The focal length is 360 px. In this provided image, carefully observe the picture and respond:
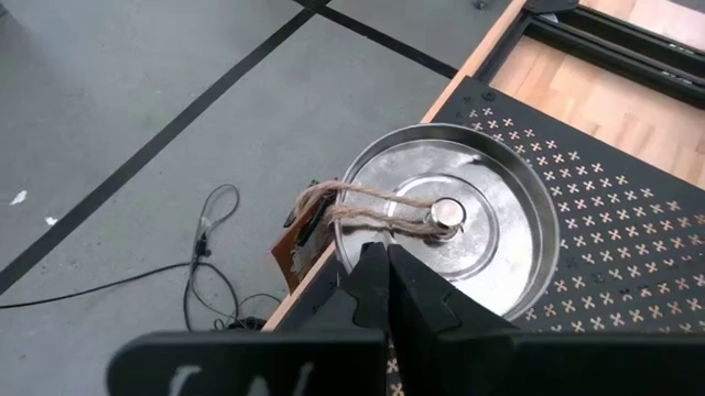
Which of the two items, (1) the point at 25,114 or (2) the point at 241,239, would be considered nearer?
(2) the point at 241,239

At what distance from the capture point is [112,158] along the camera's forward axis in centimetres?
137.8

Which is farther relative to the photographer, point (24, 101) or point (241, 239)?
point (24, 101)

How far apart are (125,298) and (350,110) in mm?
1074

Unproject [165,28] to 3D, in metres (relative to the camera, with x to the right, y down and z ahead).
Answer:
(-0.913, -0.836, 1.701)

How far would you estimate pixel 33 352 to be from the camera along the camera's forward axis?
1.076 m

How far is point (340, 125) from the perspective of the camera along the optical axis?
4.820 feet

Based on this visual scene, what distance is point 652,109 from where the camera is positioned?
0.431 metres

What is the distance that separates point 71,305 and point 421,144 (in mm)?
1412

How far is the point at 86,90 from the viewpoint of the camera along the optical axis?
152.4 cm

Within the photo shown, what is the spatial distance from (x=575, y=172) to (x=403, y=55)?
5.148 ft

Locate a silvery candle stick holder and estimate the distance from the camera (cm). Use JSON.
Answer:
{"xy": [452, 224], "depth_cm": 13.0}

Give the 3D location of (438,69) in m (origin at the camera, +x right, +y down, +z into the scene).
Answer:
(0.380, -0.599, 1.617)

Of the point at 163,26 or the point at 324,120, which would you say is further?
the point at 163,26

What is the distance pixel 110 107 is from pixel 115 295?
0.819m

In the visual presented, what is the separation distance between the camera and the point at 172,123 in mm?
1457

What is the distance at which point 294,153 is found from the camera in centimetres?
140.6

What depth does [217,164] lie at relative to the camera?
1.375 m
